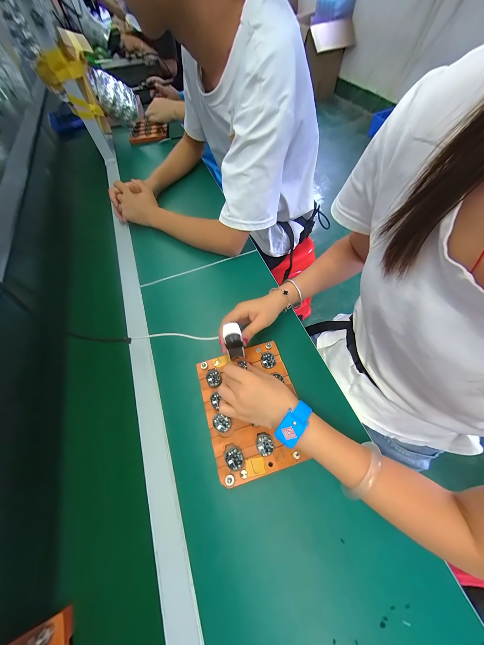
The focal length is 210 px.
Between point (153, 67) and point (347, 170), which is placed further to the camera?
point (347, 170)

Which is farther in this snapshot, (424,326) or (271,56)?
(271,56)

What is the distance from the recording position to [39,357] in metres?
1.035

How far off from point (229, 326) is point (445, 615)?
1.361 ft

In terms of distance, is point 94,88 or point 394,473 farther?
point 94,88

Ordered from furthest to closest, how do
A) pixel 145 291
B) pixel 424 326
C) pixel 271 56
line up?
pixel 145 291 → pixel 271 56 → pixel 424 326

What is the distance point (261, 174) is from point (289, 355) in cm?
34.1

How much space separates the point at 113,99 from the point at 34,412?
135.7 centimetres

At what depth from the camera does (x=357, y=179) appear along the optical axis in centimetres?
24.9

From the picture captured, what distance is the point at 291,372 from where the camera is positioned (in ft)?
1.243

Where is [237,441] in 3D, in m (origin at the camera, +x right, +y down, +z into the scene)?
(-0.007, 0.181, 0.319)

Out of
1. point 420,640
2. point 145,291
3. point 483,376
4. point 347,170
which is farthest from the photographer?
point 347,170

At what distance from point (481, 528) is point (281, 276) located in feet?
2.395

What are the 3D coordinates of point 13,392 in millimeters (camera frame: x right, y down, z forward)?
(-1046, 322, 961)

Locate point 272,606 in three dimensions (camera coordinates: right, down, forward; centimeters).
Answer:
(3.6, 33.4, 24.6)

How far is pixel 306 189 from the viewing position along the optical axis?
572 mm

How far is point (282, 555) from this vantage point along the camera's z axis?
10.45 inches

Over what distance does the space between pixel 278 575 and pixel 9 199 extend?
1.505 meters

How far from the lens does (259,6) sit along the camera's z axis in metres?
0.321

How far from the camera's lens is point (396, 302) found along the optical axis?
215mm

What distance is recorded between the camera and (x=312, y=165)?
1.784 ft

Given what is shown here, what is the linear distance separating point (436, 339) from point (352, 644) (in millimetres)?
346

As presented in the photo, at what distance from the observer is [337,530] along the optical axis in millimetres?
276
